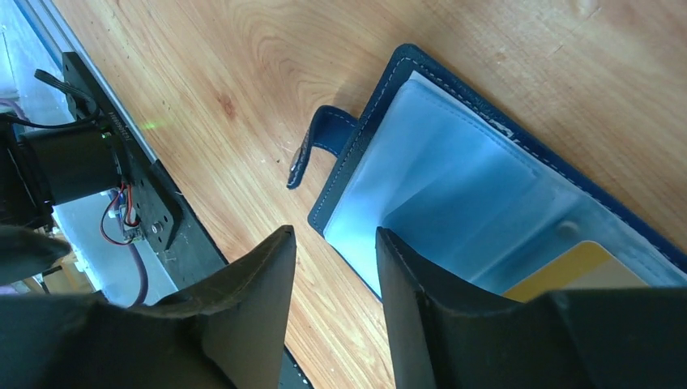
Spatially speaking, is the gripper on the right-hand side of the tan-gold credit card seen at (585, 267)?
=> No.
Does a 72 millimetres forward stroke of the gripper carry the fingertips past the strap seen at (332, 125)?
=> Yes.
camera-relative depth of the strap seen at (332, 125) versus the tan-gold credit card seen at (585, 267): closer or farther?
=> Farther.
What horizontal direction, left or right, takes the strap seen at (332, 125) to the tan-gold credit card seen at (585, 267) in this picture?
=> Right.
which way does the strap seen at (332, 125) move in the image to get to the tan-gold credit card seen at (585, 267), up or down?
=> Down.
